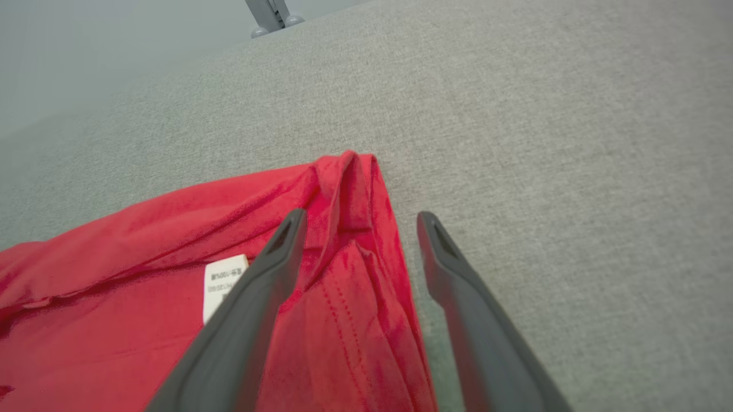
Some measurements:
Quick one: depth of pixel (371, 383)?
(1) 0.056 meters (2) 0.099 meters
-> 2
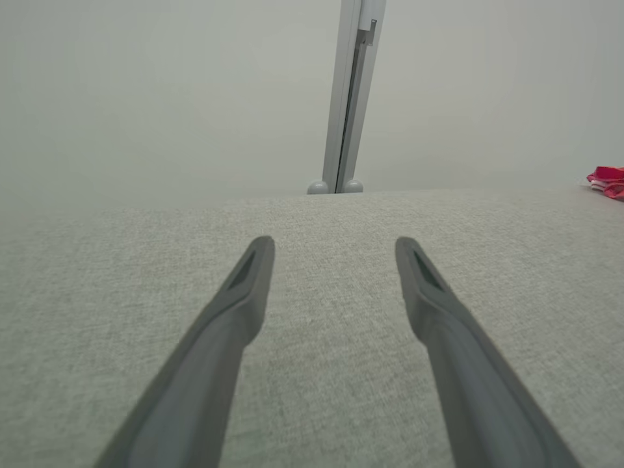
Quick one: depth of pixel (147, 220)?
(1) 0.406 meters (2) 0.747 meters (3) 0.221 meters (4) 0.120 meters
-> 3
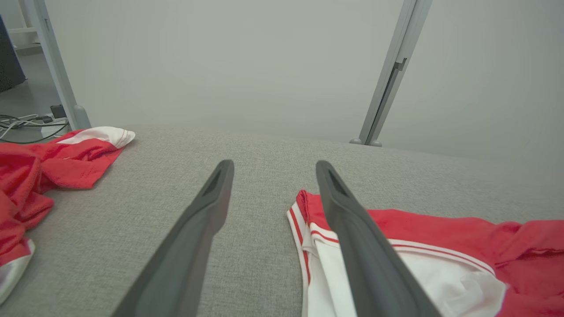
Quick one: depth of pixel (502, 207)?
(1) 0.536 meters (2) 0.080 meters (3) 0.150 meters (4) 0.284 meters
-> 4
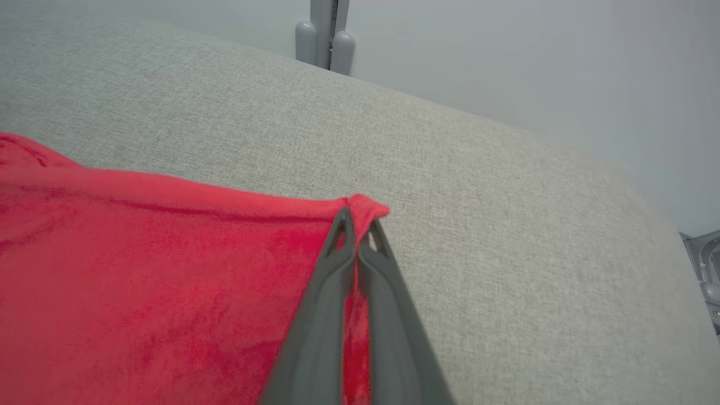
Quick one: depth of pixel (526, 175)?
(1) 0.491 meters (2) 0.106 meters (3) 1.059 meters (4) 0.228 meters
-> 4
